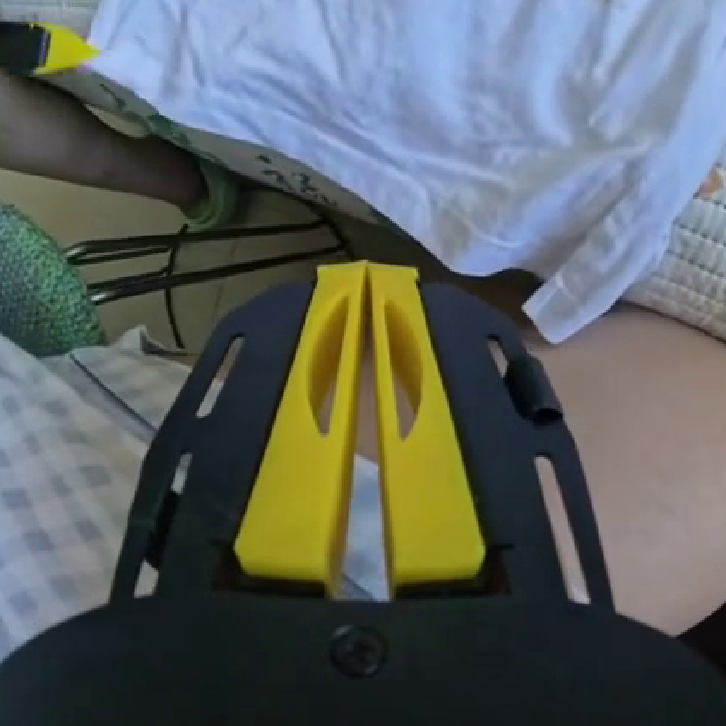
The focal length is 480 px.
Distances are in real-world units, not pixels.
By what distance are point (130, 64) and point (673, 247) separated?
301 millimetres

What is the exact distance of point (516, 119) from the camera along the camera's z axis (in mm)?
165

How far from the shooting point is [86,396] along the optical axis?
19.8 centimetres

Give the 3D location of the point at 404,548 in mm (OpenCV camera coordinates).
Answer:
(6, 26, 66)

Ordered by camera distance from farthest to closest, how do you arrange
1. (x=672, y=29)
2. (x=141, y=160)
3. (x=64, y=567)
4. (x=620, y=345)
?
1. (x=141, y=160)
2. (x=620, y=345)
3. (x=64, y=567)
4. (x=672, y=29)

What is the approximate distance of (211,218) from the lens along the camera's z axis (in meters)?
0.78

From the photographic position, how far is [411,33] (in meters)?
0.16

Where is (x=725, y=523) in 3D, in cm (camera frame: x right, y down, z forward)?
(14.7, 7.2, 16.2)

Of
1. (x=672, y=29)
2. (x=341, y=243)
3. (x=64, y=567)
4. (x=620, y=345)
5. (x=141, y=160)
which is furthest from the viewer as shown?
(x=341, y=243)

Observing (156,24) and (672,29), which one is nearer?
(672,29)

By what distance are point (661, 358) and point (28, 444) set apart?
11.00 inches

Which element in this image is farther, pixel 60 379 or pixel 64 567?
pixel 60 379

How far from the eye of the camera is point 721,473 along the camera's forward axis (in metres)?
0.17

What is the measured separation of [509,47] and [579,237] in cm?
8.0

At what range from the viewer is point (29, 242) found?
0.32 m

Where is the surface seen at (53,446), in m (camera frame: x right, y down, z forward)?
(-0.130, 0.039, 0.179)

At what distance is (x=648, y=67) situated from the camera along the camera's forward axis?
13.3 cm

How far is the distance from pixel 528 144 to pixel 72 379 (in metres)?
0.23

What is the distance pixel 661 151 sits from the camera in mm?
141

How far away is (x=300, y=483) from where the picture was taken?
73mm

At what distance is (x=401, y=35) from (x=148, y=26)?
16.0 cm

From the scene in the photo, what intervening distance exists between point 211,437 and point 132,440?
0.12 meters

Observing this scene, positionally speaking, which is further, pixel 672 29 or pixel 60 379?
pixel 60 379
